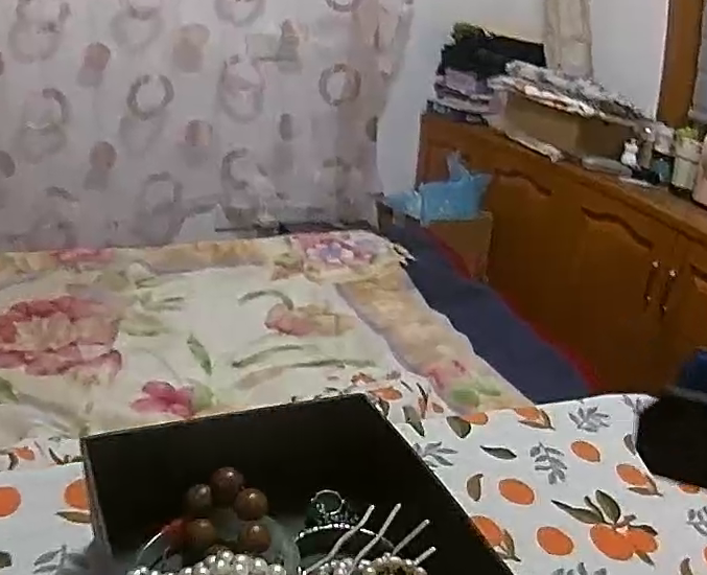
pixel (187, 52) observed depth: 1.90 m.
pixel (631, 251) depth value: 1.56 m.
larger camera distance pixel (500, 498) or pixel (487, 184): Pixel (487, 184).
closer: pixel (125, 325) or pixel (150, 49): Pixel (125, 325).
pixel (218, 235) distance to camera: 2.18 m.
